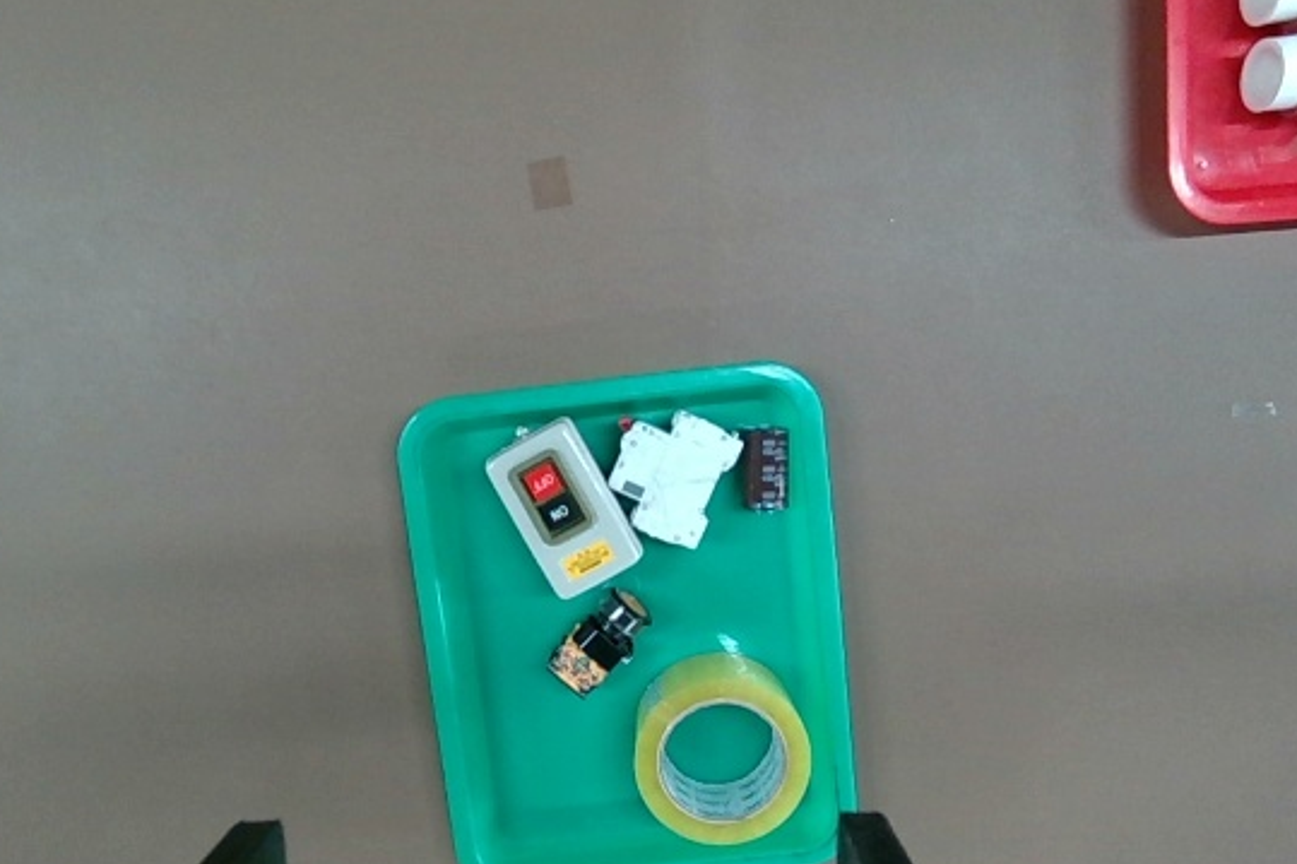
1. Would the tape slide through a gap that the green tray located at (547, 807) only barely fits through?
yes
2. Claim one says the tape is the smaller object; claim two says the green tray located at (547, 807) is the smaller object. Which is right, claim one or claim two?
claim one
